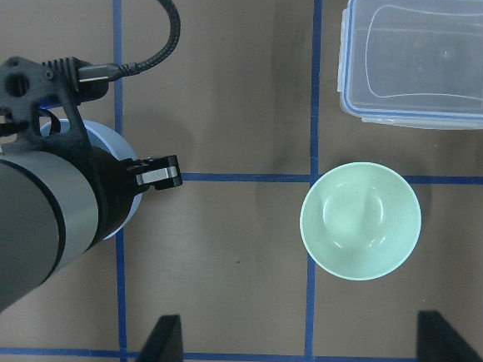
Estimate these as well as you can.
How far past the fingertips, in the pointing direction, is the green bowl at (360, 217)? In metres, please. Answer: 0.316
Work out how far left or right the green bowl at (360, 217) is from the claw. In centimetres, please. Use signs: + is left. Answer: -10.0
